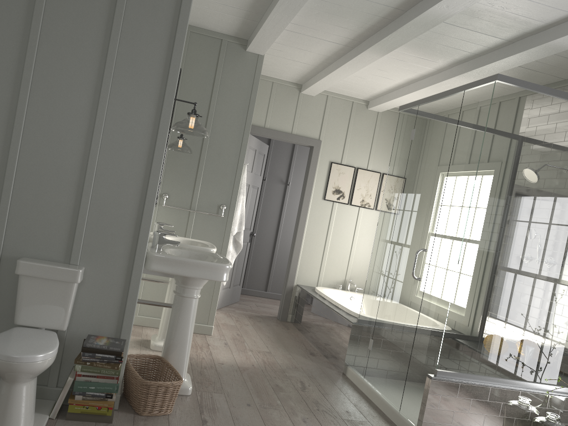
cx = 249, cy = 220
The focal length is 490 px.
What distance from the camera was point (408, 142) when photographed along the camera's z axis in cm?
394

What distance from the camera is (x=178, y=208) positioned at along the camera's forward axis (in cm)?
449

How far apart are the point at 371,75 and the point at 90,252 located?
3.42 meters

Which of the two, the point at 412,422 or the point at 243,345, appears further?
the point at 243,345

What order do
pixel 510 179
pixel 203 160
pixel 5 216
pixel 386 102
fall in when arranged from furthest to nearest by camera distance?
pixel 386 102 → pixel 203 160 → pixel 510 179 → pixel 5 216

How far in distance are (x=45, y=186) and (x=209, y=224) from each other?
6.89ft

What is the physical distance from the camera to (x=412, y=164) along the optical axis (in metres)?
3.81

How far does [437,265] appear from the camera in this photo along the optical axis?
3251mm

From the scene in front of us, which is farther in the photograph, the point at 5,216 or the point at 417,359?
the point at 417,359

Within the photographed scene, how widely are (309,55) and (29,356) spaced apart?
3625mm

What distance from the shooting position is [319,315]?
5.01 metres

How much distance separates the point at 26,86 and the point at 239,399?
231cm

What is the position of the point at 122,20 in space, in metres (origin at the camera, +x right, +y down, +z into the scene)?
(-0.69, -1.09, 2.66)

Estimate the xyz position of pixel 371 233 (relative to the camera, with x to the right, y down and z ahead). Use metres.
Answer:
(1.49, 0.16, 6.01)

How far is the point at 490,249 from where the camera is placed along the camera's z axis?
10.1ft

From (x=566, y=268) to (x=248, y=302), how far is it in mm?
4087

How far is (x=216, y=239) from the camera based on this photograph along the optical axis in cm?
462

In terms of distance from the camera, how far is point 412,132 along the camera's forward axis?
12.8 feet

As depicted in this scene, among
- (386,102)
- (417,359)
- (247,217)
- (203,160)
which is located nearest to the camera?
(417,359)

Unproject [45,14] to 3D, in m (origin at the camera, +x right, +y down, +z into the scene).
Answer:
(-1.08, -1.09, 2.59)

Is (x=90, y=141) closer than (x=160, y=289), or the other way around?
(x=90, y=141)

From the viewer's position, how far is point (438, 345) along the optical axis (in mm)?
3087

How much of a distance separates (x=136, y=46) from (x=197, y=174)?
1940mm
